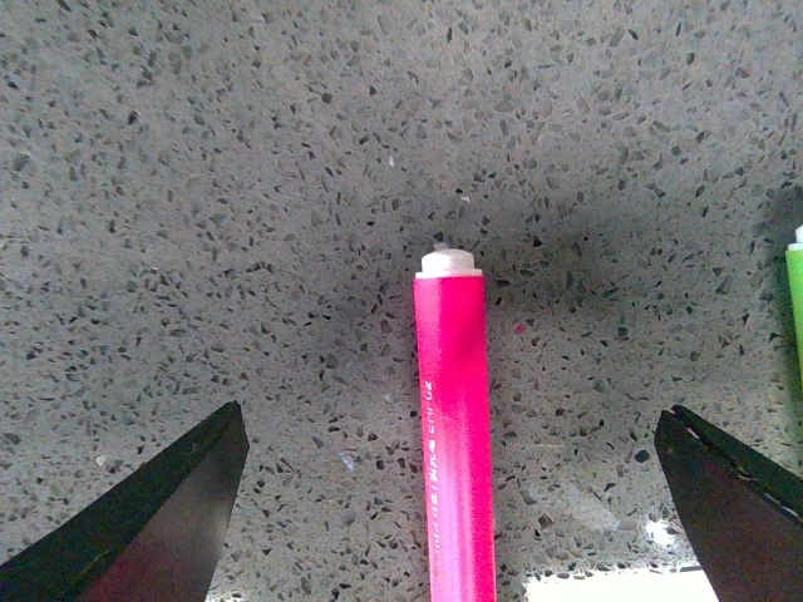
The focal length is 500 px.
What's the camera's distance to the pink pen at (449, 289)? A rough figure will do.

around 107 millimeters

What's the horizontal offset of the pink pen from the tool tip in this view? A rough figure will do.

2 millimeters to the right

